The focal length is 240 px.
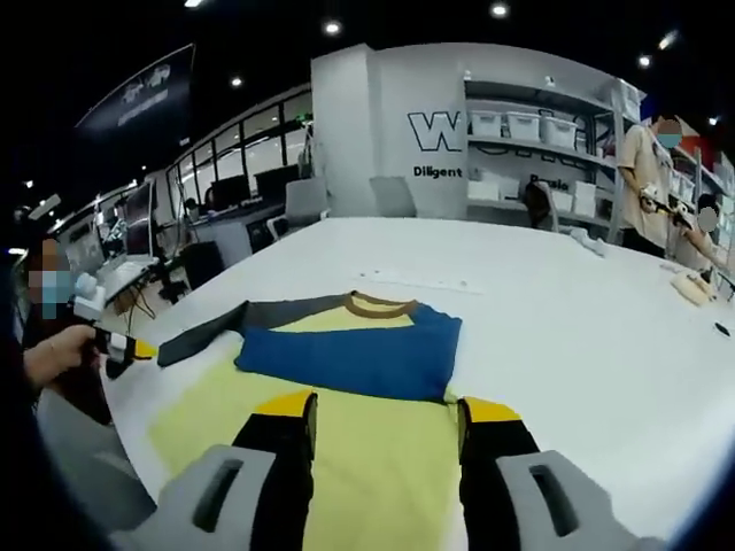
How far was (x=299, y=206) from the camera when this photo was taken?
7.150 feet

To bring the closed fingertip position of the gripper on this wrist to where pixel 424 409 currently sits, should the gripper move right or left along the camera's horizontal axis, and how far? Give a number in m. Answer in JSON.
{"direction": "right", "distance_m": 0.036}

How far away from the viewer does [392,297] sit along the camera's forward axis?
1.518ft

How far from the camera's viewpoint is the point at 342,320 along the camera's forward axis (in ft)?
1.31

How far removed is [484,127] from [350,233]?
1.63 meters

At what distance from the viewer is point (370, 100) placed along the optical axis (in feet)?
6.48

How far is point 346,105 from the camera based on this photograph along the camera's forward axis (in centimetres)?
201.9

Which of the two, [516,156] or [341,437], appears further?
[516,156]

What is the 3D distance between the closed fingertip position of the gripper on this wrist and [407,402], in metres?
0.15

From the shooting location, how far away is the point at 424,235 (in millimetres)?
801

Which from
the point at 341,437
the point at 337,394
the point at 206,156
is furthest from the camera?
the point at 206,156

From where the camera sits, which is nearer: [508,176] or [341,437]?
[341,437]

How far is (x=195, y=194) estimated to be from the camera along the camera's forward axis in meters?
3.99

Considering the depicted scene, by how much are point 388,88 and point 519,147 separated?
5.135 feet

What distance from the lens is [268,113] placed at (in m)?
2.84

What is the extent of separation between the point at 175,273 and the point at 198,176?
2.58 m

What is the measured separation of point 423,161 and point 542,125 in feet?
4.42

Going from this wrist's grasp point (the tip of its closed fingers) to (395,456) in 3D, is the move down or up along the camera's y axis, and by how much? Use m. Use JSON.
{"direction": "down", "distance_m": 0.110}

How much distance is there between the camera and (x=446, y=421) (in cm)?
22.5

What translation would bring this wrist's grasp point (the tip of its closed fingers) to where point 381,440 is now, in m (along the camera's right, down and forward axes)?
(-0.011, 0.101, 0.085)

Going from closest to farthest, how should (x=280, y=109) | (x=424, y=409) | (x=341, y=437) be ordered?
1. (x=341, y=437)
2. (x=424, y=409)
3. (x=280, y=109)

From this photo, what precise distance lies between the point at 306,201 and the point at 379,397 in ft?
7.50

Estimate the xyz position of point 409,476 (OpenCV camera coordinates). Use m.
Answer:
(0.026, 0.176, 0.173)

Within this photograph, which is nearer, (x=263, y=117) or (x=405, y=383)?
(x=405, y=383)

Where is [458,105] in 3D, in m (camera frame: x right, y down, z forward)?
(0.809, -1.926, 1.920)

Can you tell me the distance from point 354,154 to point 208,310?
7.628 ft

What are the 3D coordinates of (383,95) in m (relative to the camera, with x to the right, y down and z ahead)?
(0.012, -2.155, 2.090)
